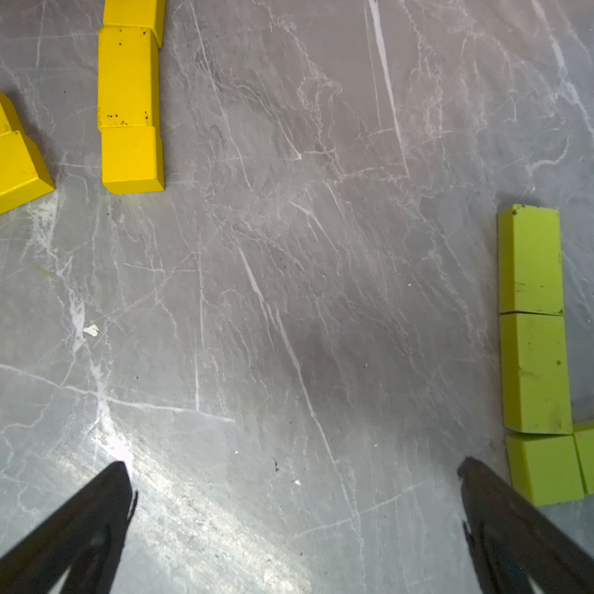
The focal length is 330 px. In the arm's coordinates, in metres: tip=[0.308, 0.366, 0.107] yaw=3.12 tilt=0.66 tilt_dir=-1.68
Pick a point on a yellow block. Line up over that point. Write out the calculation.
Yellow block: at (143, 19)
Where the gripper would land: (287, 421)
Gap right in the image ≈ -0.091 m
Gap up in the image ≈ 0.217 m
Image right, in the arm's axes = (cos(yaw), sin(yaw)) = (cos(3.12), sin(3.12)) = (-1.000, 0.022)
Image up, in the arm's axes = (-sin(yaw), cos(yaw)) = (-0.022, -1.000)
Move = gap right · image right + gap up · image up = -0.091 · (-1.000, 0.022) + 0.217 · (-0.022, -1.000) = (0.086, -0.219) m
Target = tip + move = (0.308, 0.366) + (0.086, -0.219) = (0.394, 0.147) m
Distance to move = √(0.086² + (-0.219)²) = 0.235 m
Lined up to begin with (within 0.02 m)? 0.235 ≥ 0.02, so no
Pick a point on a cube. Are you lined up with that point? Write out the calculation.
Cube: at (542, 456)
Where the gripper would land: (287, 421)
Gap right in the image ≈ 0.135 m
Gap up in the image ≈ -0.015 m
Image right, in the arm's axes = (cos(yaw), sin(yaw)) = (cos(3.12), sin(3.12)) = (-1.000, 0.022)
Image up, in the arm's axes = (-sin(yaw), cos(yaw)) = (-0.022, -1.000)
Move = gap right · image right + gap up · image up = 0.135 · (-1.000, 0.022) + (-0.015) · (-0.022, -1.000) = (-0.135, 0.018) m
Target = tip + move = (0.308, 0.366) + (-0.135, 0.018) = (0.173, 0.384) m
Distance to move = √((-0.135)² + 0.018²) = 0.136 m
Lined up (within 0.02 m)? 0.136 ≥ 0.02, so no
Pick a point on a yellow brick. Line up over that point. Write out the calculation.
Yellow brick: at (126, 46)
Where the gripper would land: (287, 421)
Gap right in the image ≈ -0.098 m
Gap up in the image ≈ 0.200 m
Image right, in the arm's axes = (cos(yaw), sin(yaw)) = (cos(3.12), sin(3.12)) = (-1.000, 0.022)
Image up, in the arm's axes = (-sin(yaw), cos(yaw)) = (-0.022, -1.000)
Move = gap right · image right + gap up · image up = -0.098 · (-1.000, 0.022) + 0.200 · (-0.022, -1.000) = (0.094, -0.202) m
Target = tip + move = (0.308, 0.366) + (0.094, -0.202) = (0.402, 0.164) m
Distance to move = √(0.094² + (-0.202)²) = 0.223 m
Lined up to begin with (within 0.02 m)? 0.223 ≥ 0.02, so no
